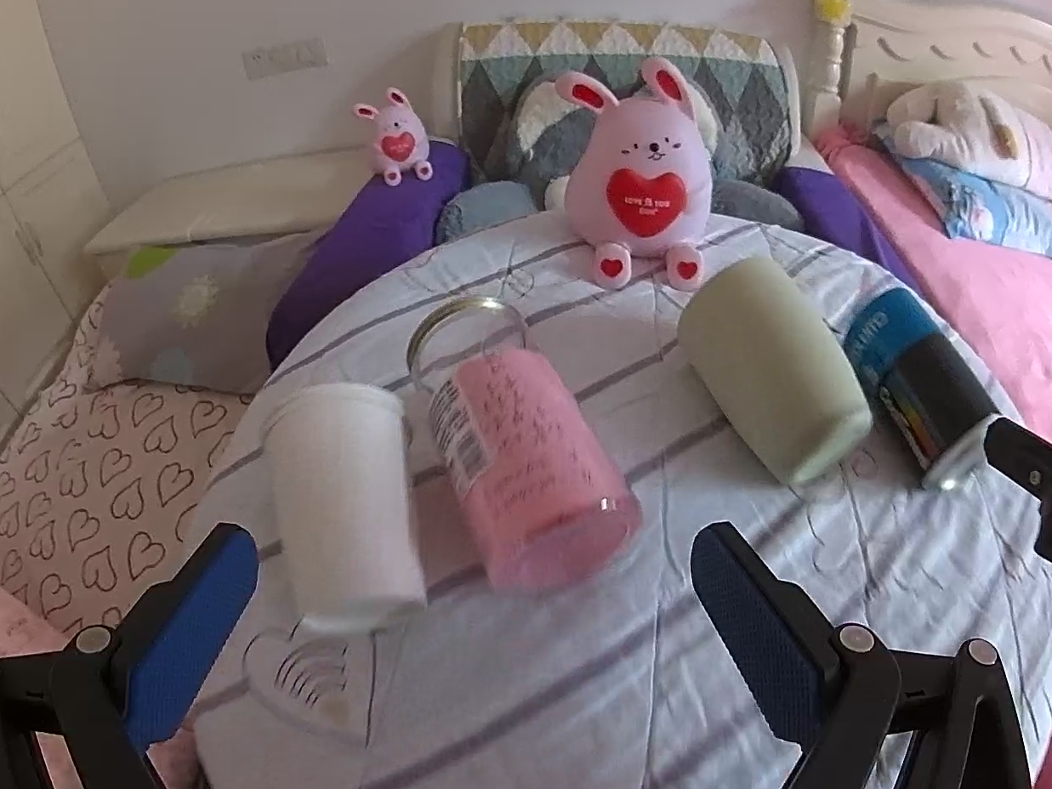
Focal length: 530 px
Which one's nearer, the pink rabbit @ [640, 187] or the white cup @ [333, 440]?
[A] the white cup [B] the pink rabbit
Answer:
[A] the white cup
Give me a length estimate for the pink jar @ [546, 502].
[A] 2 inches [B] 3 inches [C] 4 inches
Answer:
[C] 4 inches
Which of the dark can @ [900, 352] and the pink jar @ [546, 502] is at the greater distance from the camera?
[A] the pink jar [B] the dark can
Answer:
[B] the dark can
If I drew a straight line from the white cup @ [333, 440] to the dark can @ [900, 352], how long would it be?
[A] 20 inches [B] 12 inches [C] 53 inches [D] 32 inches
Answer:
[B] 12 inches
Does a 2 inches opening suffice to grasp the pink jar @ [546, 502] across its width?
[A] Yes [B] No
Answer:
[B] No
